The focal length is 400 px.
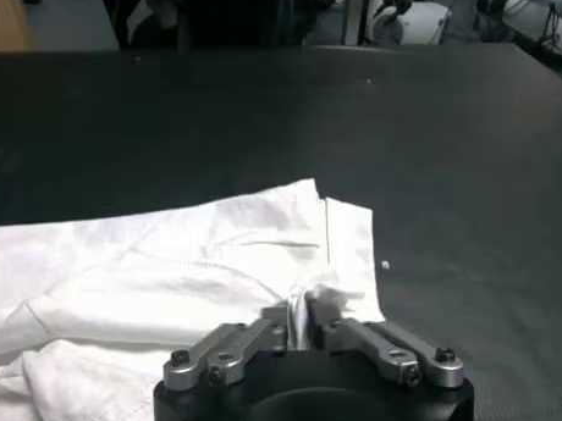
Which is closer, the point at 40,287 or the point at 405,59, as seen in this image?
the point at 40,287

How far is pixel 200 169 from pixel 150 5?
137.7cm

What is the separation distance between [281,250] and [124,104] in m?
0.263

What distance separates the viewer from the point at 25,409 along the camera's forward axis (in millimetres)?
221

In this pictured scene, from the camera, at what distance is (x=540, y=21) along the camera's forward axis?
1.523 meters

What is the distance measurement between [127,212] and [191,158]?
0.079 meters

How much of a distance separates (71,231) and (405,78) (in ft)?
1.283

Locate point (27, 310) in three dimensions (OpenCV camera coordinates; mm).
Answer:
(-149, 59, 234)

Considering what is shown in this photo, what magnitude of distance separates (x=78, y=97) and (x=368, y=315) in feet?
1.235

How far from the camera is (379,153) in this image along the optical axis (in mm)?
362

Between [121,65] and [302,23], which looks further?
[302,23]

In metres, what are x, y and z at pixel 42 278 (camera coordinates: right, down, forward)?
(-0.158, 0.045, 0.262)

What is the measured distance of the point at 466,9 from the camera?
3.171m

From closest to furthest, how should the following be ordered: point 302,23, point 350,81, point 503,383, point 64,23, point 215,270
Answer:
point 503,383
point 215,270
point 350,81
point 302,23
point 64,23

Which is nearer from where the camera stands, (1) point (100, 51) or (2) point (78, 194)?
(2) point (78, 194)

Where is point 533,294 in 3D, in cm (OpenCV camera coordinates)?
(15.9, 5.3, 25.0)

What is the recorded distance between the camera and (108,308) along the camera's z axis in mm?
237

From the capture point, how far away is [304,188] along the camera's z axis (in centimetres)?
28.9

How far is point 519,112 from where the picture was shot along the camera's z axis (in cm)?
42.0

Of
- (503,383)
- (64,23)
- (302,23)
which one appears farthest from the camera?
(64,23)

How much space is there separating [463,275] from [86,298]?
0.238m

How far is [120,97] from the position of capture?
432 mm

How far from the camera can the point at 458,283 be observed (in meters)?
0.256
